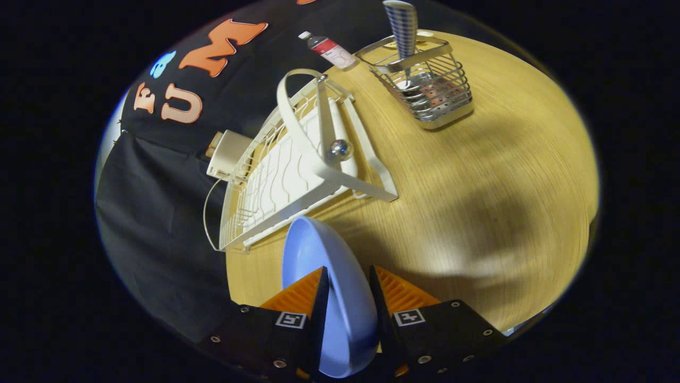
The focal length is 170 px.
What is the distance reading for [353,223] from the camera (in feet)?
0.623

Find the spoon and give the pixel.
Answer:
[401, 32]

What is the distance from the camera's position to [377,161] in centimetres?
17.5

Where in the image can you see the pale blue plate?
[347,291]

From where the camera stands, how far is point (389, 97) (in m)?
0.208

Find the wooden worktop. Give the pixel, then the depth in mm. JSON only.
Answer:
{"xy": [478, 213], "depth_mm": 106}

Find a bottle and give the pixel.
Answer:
(330, 48)

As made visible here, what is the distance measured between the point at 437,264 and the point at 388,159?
129 millimetres

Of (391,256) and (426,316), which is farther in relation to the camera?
(391,256)

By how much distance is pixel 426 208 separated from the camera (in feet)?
0.457

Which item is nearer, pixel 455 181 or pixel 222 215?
pixel 455 181

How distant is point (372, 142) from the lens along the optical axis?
204 mm

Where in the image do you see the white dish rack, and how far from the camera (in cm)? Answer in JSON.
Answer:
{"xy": [287, 169], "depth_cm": 31.9}

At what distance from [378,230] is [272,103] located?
29.07 inches

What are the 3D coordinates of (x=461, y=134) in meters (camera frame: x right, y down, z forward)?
(0.111, -0.070, 0.128)

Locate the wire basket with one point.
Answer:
(430, 85)

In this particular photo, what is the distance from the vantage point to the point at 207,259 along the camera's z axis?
2.276 feet

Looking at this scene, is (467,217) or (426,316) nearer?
(426,316)

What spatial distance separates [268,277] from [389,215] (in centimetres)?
27.0

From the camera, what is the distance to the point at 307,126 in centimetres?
31.8

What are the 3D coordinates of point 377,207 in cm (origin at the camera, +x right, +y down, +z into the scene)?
(3.3, 1.0, 17.5)

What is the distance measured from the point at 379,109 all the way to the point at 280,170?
232 mm

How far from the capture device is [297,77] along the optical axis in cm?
48.4
